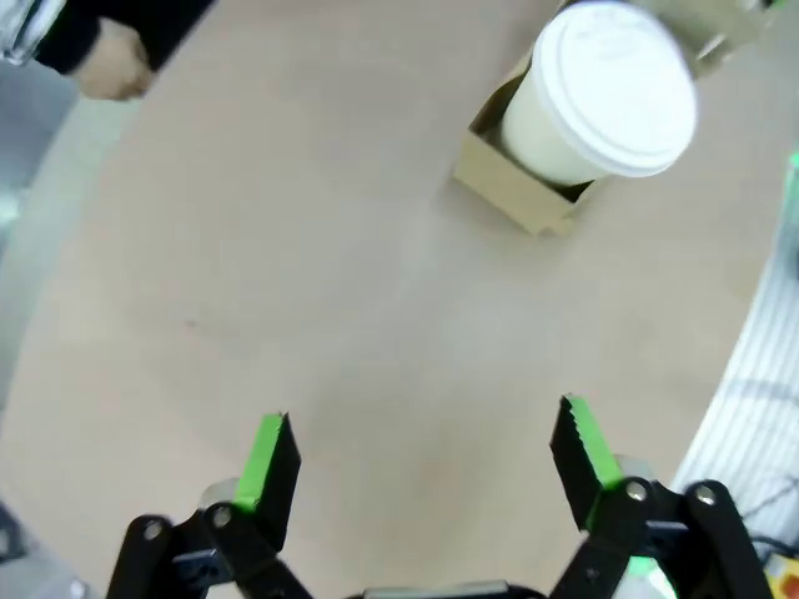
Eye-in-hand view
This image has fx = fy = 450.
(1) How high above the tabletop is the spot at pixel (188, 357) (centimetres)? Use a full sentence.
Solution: The spot at pixel (188, 357) is 0.0cm above the tabletop.
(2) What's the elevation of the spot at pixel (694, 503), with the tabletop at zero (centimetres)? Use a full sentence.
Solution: The spot at pixel (694, 503) is 25.8cm above the tabletop.
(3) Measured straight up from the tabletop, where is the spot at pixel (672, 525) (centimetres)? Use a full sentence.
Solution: The spot at pixel (672, 525) is 25.8cm above the tabletop.
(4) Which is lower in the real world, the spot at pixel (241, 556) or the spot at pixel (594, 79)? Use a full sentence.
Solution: Of the spot at pixel (241, 556) and the spot at pixel (594, 79), the spot at pixel (594, 79) is lower.
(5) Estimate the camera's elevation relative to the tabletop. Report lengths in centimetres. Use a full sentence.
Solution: The lens's height over the tabletop is 34.4cm.
